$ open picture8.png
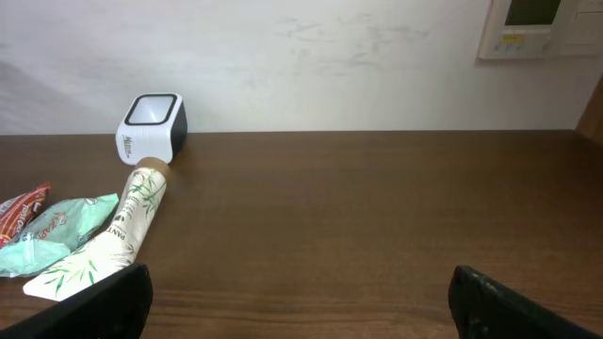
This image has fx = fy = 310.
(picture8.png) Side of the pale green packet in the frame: left.
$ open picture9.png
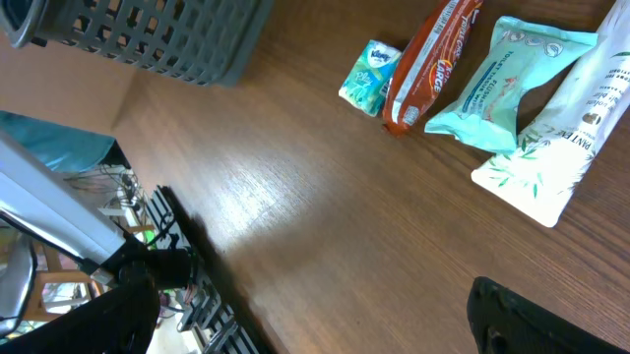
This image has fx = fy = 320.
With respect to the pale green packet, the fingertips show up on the left side of the frame.
